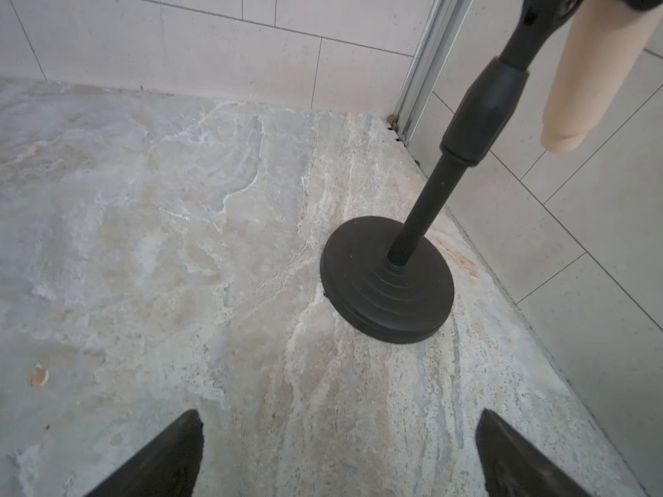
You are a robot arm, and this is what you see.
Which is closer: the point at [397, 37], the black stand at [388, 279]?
The black stand at [388, 279], it seems.
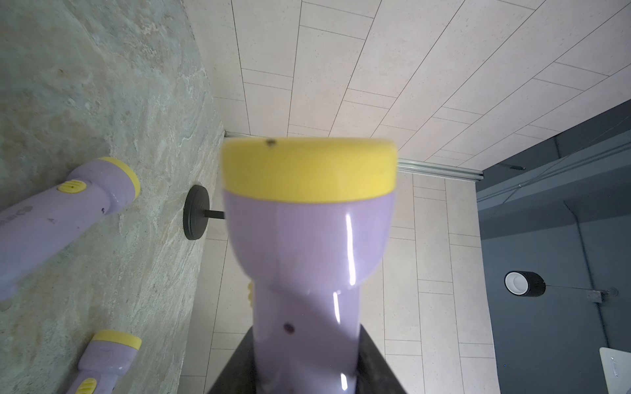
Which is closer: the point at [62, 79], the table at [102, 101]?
The point at [62, 79], it seems.
